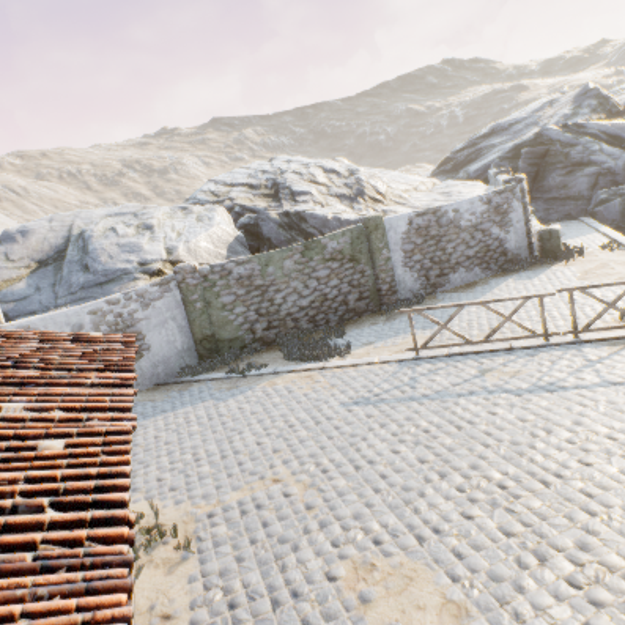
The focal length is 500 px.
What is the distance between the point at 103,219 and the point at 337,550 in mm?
17533

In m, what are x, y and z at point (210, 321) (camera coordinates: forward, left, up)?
(15.46, 3.20, -0.26)

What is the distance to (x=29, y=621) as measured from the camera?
2.19 meters

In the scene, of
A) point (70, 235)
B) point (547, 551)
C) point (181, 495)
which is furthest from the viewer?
point (70, 235)

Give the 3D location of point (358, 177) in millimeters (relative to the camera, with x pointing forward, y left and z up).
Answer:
(25872, -2299, 7055)

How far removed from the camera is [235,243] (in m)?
18.9

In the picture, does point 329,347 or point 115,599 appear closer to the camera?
point 115,599

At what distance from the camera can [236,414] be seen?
11.7 m

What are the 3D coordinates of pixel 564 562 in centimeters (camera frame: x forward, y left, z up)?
(599, -282, -280)

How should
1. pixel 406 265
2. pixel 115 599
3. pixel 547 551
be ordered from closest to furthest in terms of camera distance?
pixel 115 599 < pixel 547 551 < pixel 406 265

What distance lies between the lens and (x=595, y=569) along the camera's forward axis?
583cm

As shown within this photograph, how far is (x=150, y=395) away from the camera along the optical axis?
1423 cm

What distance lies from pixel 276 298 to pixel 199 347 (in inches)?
113

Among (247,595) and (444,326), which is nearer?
(247,595)

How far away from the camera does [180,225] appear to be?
18297mm

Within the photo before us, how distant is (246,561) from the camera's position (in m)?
7.06

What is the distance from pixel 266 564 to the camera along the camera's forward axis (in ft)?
22.7

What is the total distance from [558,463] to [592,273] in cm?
1056

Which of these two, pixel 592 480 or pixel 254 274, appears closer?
pixel 592 480

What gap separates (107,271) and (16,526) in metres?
14.2

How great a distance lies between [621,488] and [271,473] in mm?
5237

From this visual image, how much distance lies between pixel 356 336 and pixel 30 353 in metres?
10.4

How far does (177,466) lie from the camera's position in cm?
998
